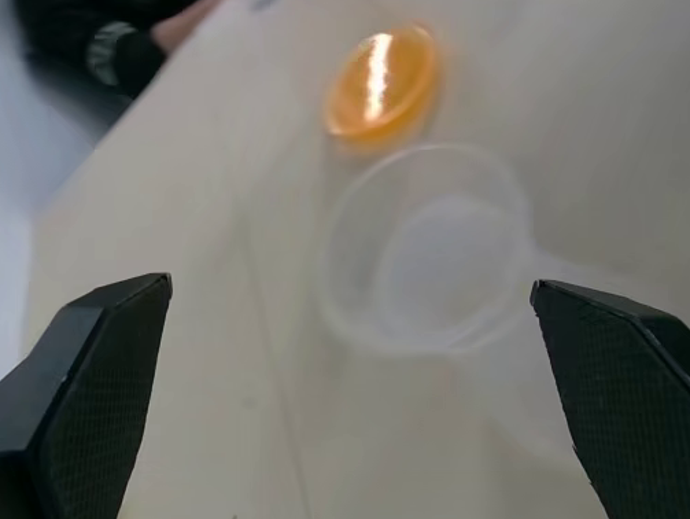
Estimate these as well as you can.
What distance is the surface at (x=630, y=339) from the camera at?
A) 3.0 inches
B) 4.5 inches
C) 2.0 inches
A
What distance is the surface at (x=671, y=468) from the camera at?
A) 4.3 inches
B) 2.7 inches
B
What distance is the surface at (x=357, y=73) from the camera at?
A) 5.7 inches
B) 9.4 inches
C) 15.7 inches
C
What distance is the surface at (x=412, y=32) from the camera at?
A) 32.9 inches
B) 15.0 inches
B
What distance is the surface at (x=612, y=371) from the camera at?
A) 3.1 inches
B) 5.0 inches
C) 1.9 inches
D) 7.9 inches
A
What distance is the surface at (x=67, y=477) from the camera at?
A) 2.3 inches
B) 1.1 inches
A
